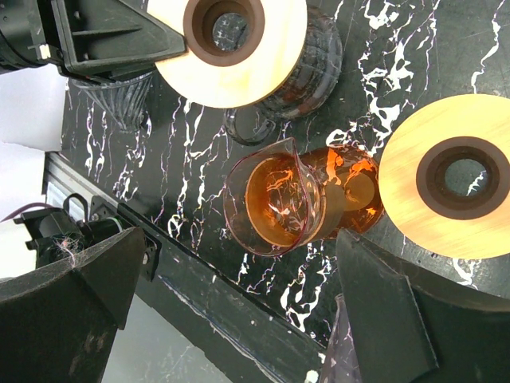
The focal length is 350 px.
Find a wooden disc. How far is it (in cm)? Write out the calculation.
Position in the image: (486, 119)
Endpoints: (474, 95), (474, 258)
Apparent size = 258 − 95 = 163 px
True size ≈ 11.7 cm
Depth = focal length × true size / apparent size = 350 × 11.7 / 163 = 25.1 cm
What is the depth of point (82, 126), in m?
0.635
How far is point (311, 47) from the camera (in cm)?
28.1
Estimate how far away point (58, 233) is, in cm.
46.9
